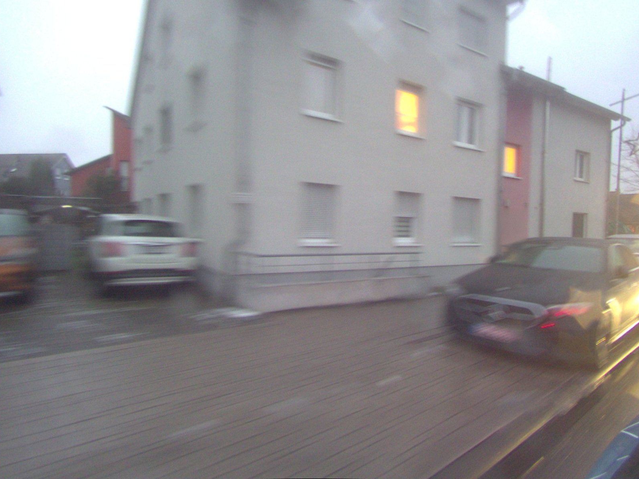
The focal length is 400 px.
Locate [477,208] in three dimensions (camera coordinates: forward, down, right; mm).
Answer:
(11945, -902, 4753)

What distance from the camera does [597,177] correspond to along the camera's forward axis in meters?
18.7

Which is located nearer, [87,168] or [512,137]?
[512,137]

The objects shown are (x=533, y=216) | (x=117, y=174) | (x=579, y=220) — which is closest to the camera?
(x=533, y=216)

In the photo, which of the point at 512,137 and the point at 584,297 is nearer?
the point at 584,297

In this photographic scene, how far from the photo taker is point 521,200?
13.9 metres

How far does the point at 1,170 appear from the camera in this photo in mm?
53120

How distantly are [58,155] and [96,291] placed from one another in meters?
58.1

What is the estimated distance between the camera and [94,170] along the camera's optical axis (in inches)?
1273

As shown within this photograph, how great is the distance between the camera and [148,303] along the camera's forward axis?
7.16 m

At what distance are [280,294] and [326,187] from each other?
10.0 ft

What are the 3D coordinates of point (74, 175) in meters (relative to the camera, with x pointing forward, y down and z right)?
(32.50, -5.13, -20.26)

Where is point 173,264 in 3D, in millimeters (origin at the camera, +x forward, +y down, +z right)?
(7601, 453, -2805)

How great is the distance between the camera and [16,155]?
54913 mm

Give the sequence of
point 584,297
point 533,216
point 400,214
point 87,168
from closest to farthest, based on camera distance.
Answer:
1. point 584,297
2. point 400,214
3. point 533,216
4. point 87,168

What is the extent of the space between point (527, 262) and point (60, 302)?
8.13 meters

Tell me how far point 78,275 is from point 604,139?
2216cm

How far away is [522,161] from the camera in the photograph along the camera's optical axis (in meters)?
13.9

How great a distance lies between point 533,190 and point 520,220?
2612 mm

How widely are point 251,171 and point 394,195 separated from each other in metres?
3.83

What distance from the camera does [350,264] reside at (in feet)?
30.3

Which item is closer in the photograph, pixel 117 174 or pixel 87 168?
pixel 117 174

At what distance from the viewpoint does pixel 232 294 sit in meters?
7.52
